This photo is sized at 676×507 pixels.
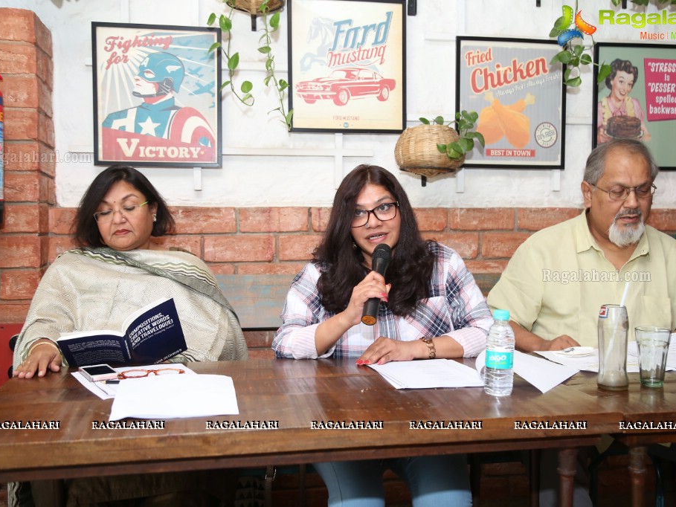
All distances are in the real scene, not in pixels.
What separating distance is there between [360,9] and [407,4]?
0.21 meters

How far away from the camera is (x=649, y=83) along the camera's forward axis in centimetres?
260

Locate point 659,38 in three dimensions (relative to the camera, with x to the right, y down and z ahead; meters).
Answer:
(1.45, -0.97, 2.63)

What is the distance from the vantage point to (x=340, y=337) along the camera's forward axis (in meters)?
1.67

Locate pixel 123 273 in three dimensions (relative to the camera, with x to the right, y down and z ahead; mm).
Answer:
(-714, 68, 1992)

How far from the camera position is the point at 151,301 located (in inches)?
77.2

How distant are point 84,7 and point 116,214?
927 millimetres

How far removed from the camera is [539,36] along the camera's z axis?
8.45 ft

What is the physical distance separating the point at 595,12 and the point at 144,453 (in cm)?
259

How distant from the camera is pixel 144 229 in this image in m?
2.10

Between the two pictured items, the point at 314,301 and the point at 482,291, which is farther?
the point at 482,291

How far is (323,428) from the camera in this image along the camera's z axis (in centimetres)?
101

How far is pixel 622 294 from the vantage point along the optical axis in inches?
76.6

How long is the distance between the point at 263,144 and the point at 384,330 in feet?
3.60

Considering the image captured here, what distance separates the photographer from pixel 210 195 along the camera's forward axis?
2454mm

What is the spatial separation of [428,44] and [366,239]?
117 centimetres

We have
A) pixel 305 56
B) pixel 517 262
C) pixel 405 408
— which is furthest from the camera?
pixel 305 56

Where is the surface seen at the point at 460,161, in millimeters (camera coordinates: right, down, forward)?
(499, -373, 2390)

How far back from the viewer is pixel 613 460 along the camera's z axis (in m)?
2.60

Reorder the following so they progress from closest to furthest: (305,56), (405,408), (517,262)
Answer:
(405,408) < (517,262) < (305,56)

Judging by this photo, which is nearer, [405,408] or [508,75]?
[405,408]

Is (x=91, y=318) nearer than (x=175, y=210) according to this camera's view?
Yes

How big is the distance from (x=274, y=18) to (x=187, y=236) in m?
0.93
